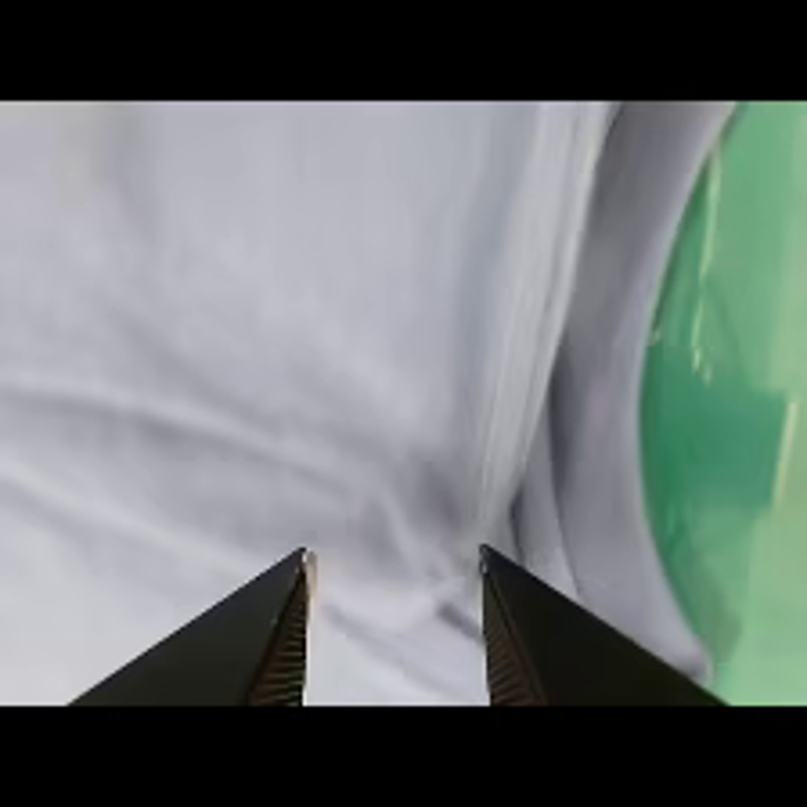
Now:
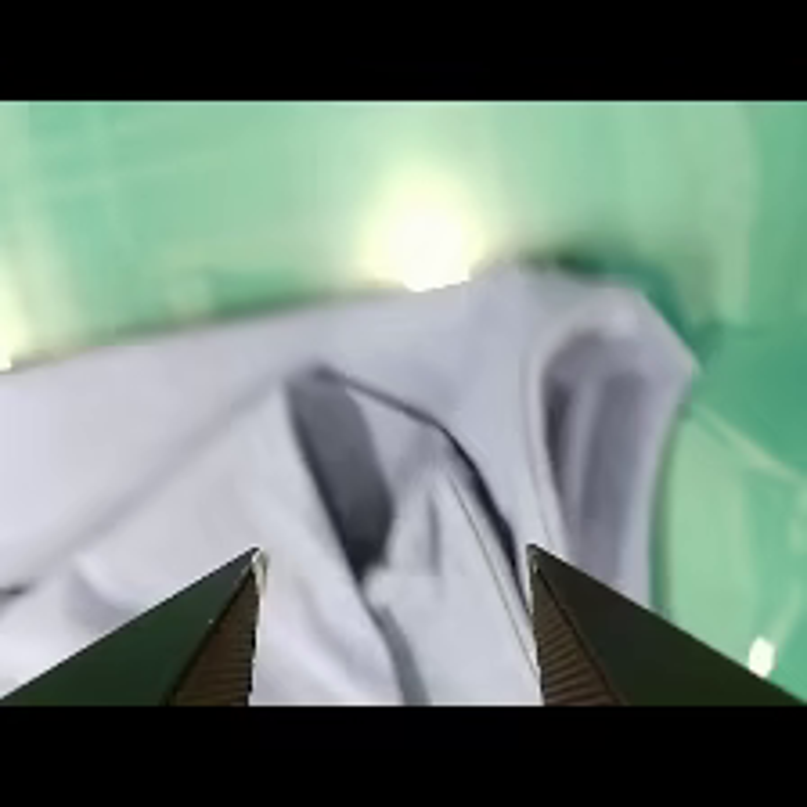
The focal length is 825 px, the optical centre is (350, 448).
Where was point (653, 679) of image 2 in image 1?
on the gripper
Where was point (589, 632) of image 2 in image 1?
on the gripper
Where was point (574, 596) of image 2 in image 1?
on the gripper
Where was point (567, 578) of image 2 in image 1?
on the gripper
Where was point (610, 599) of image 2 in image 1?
on the gripper
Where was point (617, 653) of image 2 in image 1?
on the gripper
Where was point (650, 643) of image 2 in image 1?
on the gripper
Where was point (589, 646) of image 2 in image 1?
on the gripper
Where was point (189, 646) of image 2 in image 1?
on the gripper
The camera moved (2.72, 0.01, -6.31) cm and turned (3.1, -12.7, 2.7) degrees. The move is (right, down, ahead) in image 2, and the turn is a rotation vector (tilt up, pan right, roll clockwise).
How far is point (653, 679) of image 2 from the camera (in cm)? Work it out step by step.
In image 1: it moves with the camera, so can't triangulate
Depth by eye ≈ 11.3 cm
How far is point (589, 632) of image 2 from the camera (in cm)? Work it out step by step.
In image 1: it moves with the camera, so can't triangulate
Depth by eye ≈ 13.2 cm
